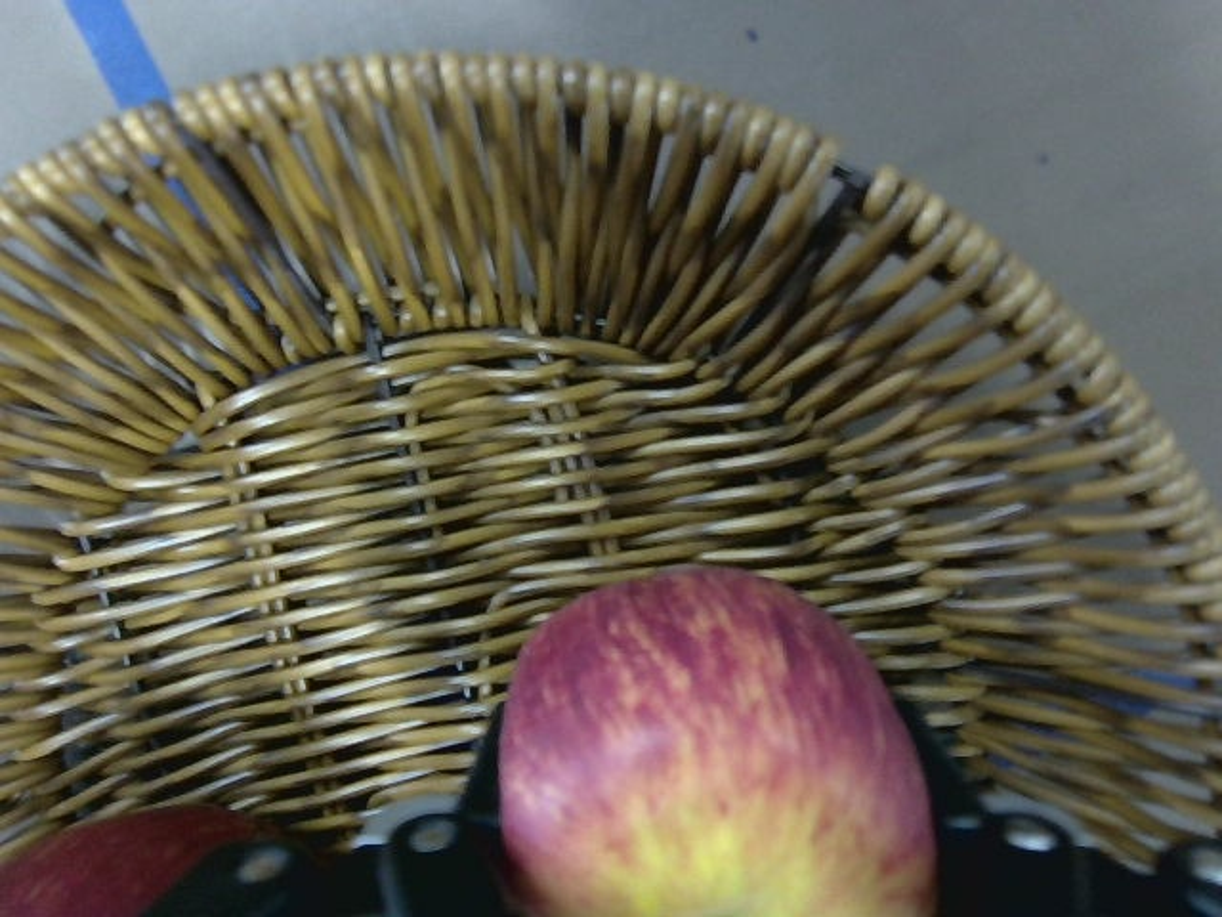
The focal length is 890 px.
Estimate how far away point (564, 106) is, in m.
0.115
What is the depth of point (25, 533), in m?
0.157
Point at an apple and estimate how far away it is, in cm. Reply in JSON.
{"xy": [711, 759], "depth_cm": 10.6}
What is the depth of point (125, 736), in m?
0.167
